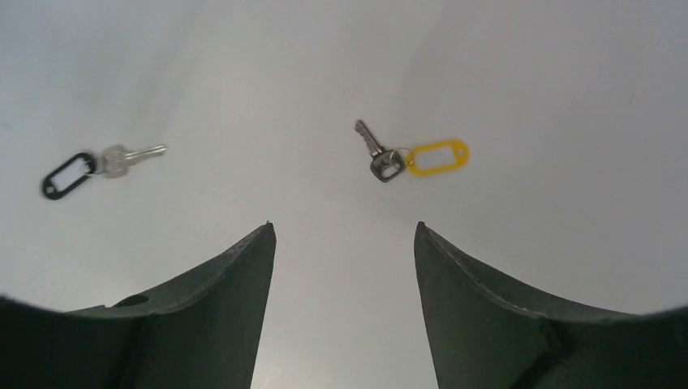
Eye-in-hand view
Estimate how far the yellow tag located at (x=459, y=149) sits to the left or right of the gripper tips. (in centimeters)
right by 8.9 cm
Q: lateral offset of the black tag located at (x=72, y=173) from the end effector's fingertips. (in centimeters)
left by 21.6 cm
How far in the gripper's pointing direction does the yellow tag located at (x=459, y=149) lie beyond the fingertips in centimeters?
11.6 cm
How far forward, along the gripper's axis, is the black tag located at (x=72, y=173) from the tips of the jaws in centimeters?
10.5 cm
